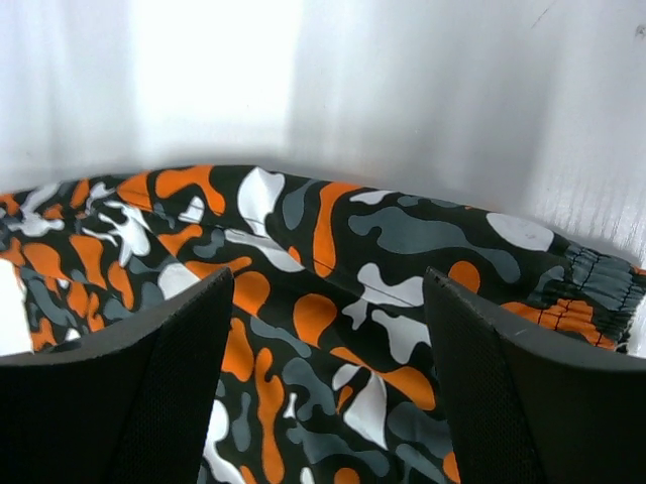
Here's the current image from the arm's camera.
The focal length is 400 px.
the fabric @ (333,253) distance from viewpoint: 21 cm.
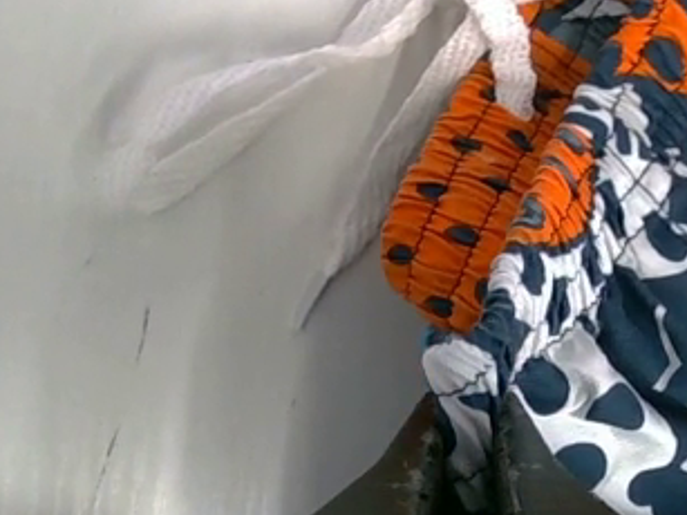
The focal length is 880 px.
pixel (663,45) distance from viewpoint: 17 cm.
